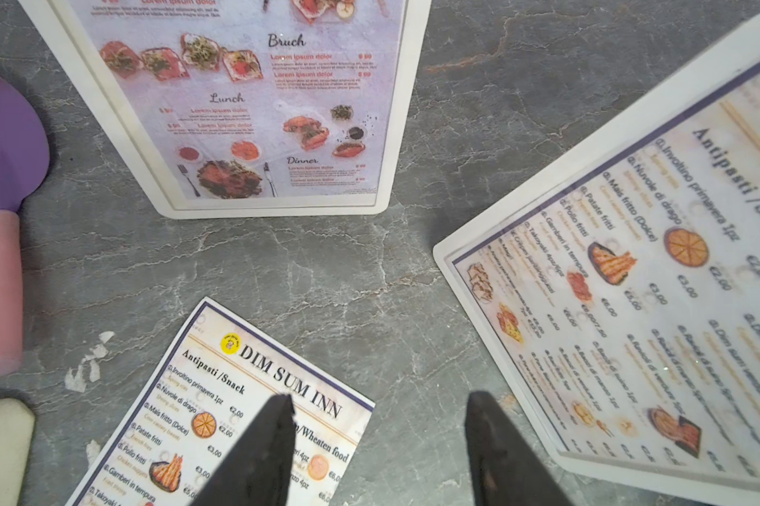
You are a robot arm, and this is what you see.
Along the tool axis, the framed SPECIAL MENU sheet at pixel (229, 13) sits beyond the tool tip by 4.5 inches.
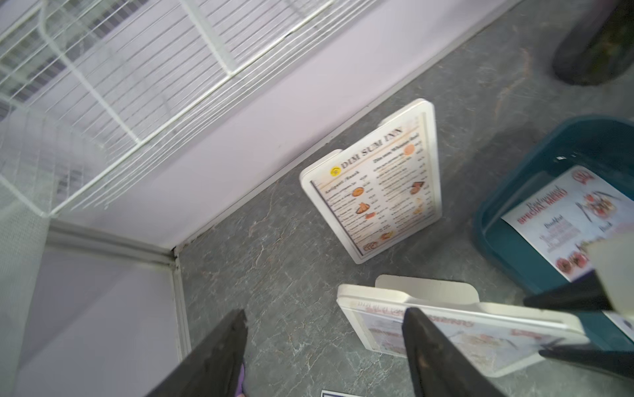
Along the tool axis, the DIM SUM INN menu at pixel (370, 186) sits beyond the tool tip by 8.1 inches.
